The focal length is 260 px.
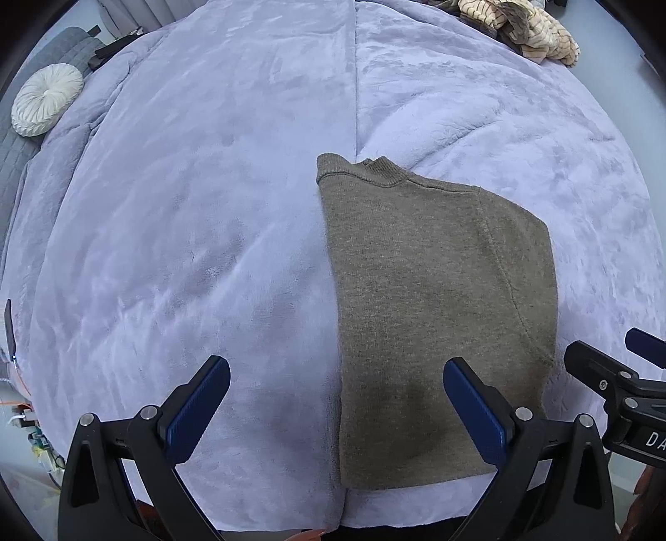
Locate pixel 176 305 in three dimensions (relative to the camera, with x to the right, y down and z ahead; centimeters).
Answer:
(-16.6, 2.4, 23.2)

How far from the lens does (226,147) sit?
0.26 meters

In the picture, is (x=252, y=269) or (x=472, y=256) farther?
(x=252, y=269)

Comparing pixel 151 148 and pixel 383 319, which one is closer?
pixel 383 319

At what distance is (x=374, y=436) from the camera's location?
17.7 cm

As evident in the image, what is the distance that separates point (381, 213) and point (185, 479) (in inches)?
13.91

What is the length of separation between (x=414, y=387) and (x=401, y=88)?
0.37 m

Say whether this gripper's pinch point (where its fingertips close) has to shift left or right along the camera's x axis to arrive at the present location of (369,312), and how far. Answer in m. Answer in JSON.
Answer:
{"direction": "right", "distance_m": 0.025}

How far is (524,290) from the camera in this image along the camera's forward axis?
0.19 m

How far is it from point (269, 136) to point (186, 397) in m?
0.29

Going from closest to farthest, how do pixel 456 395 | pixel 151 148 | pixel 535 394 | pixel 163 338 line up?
pixel 456 395 → pixel 535 394 → pixel 163 338 → pixel 151 148

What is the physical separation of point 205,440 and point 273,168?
29.9 cm

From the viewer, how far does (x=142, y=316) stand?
0.23 meters

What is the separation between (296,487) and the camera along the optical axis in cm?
18.8

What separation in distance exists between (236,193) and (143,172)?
173mm

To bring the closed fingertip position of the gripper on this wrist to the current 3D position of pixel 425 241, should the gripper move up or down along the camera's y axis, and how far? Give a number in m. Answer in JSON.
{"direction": "up", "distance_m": 0.069}

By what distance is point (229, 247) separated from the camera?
245mm

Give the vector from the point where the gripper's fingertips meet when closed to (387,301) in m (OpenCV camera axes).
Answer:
(0.039, -0.020, 0.057)

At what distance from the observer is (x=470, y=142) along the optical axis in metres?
0.26

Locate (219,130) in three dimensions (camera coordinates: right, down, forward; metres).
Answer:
(-0.153, -0.200, 0.270)

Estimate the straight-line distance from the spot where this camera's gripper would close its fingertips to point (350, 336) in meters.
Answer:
0.06

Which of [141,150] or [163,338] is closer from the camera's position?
[163,338]

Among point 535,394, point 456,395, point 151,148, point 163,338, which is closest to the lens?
point 456,395

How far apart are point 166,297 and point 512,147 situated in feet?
1.57

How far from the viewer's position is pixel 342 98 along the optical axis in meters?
0.28

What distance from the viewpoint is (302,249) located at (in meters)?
0.23

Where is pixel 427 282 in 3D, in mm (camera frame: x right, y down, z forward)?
(73, 1, 194)
